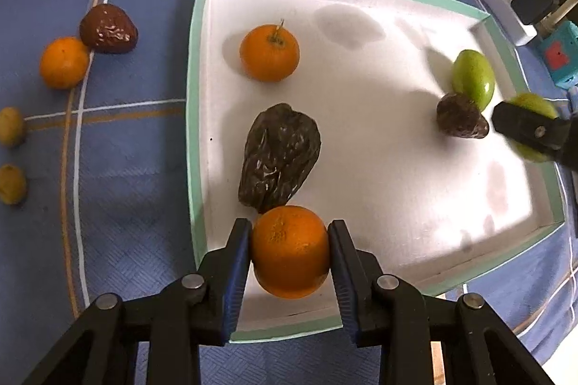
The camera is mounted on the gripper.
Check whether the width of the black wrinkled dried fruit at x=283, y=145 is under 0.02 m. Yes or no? no
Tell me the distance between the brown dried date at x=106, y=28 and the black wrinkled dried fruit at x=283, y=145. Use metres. about 0.138 m
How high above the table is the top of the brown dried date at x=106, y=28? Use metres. about 0.025 m
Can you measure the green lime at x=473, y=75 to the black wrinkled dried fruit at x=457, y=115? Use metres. about 0.048 m
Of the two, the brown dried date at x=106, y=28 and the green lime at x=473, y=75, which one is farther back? the green lime
